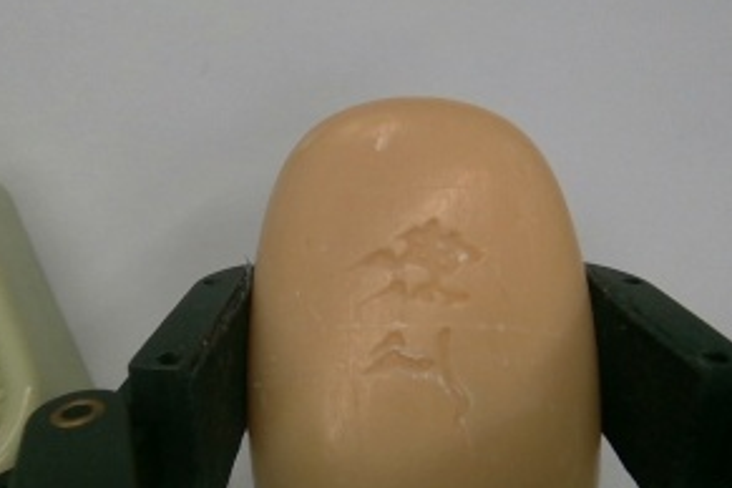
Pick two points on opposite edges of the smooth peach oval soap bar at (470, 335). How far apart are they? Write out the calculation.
Physical size: about 5.1 cm
Edges: (252, 335), (592, 335)
Size in the image = 592 - 252 = 340 px
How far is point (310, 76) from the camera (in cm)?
21.6
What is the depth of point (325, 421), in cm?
7.3
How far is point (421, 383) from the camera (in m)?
0.07
